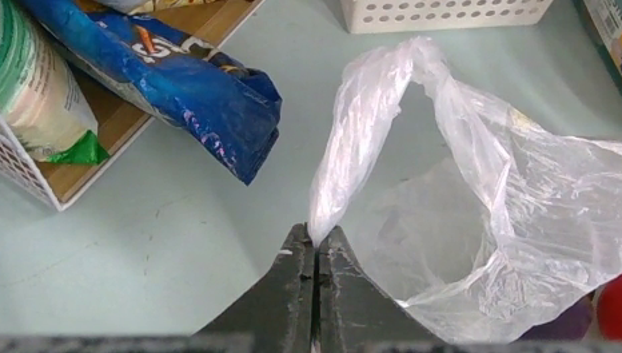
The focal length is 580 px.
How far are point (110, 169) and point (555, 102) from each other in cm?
38.6

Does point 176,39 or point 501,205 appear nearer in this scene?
point 501,205

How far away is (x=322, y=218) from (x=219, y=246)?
30.2 cm

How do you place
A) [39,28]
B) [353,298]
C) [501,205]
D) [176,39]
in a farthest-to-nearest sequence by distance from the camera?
1. [176,39]
2. [39,28]
3. [501,205]
4. [353,298]

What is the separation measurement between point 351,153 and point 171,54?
29.4 cm

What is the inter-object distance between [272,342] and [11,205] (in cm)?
41.0

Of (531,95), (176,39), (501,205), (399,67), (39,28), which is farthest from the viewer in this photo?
(531,95)

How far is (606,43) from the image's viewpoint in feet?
1.676

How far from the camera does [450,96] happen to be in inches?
7.45

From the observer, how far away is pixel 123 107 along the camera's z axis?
455mm

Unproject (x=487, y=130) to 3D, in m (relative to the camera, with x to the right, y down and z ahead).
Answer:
(0.063, -0.017, 0.203)

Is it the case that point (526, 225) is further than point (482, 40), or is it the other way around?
point (482, 40)

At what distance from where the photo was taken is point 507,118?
21.1 cm

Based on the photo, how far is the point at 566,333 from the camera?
0.352 m

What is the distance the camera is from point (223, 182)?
17.65 inches

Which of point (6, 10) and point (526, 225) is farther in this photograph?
point (6, 10)

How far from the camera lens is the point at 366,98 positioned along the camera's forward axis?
0.436 feet

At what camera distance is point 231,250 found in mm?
423

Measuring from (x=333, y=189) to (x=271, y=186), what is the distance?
320mm

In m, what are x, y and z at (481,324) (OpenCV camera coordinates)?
(0.056, 0.048, 0.186)

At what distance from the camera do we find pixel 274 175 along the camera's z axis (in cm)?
45.4

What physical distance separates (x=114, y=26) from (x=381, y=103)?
326 mm

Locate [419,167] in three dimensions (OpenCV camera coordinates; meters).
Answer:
(0.089, -0.007, 0.468)
